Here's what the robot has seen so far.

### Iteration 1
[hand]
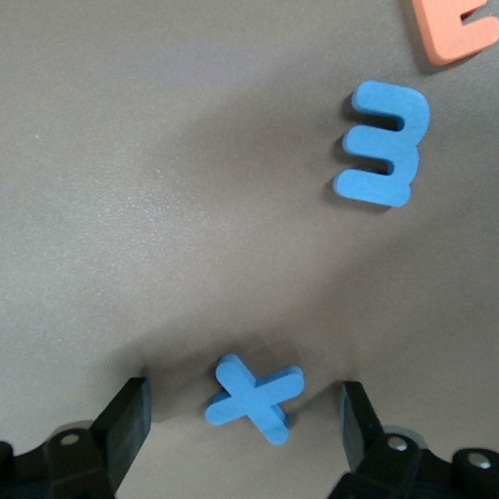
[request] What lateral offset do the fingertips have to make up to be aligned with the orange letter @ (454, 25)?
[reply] 66 millimetres to the right

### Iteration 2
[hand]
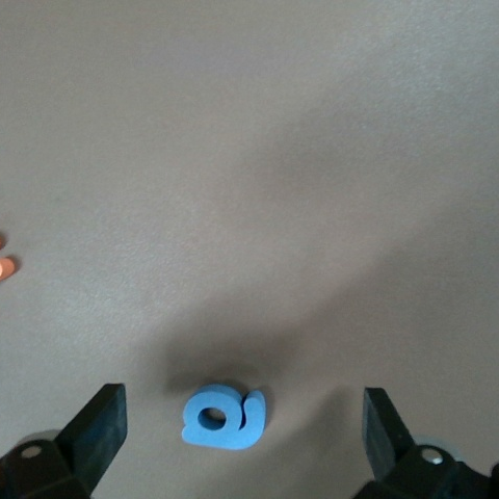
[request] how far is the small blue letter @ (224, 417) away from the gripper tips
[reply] 13 millimetres
